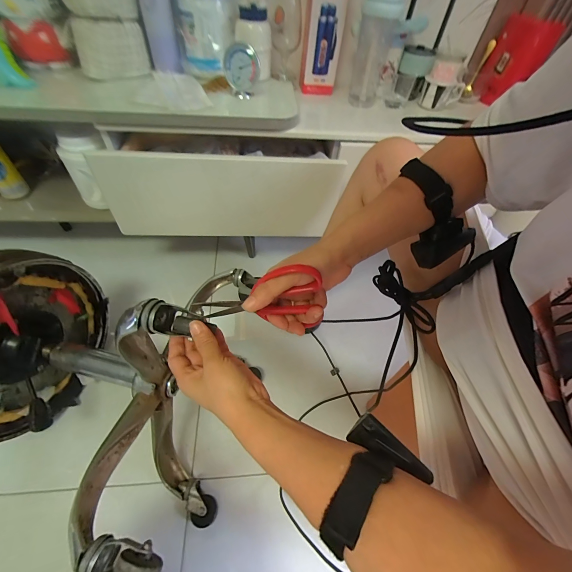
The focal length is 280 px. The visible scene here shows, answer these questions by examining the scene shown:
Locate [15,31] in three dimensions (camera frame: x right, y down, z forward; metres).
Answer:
(-0.556, -0.522, 0.578)

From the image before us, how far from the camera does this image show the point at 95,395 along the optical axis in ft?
2.101

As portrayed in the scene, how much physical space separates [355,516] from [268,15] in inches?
37.66

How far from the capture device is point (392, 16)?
633 millimetres

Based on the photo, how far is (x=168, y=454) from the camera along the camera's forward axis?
21.24 inches

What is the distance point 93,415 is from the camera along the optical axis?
622 millimetres

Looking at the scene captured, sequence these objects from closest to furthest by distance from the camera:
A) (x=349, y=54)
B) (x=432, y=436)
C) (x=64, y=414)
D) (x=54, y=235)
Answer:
(x=432, y=436), (x=64, y=414), (x=349, y=54), (x=54, y=235)

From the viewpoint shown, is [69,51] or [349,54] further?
[349,54]

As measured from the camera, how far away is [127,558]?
29.8cm

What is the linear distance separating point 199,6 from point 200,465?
0.933 m

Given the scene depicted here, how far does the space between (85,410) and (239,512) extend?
396 millimetres

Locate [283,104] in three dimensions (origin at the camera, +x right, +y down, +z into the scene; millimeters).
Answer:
(-8, -484, 749)

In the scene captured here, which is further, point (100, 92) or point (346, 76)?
point (346, 76)

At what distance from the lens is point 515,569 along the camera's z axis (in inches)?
5.55

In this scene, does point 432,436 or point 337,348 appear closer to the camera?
point 432,436

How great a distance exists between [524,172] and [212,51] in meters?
0.729

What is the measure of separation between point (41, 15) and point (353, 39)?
691 millimetres

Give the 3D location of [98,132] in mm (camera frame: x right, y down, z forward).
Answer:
(-406, -332, 608)

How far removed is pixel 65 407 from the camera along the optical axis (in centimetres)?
60.1

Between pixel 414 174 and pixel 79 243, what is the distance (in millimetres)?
972

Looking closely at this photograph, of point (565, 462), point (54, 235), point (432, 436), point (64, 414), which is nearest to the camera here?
point (565, 462)

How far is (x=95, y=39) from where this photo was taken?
596 mm

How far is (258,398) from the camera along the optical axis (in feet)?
0.888
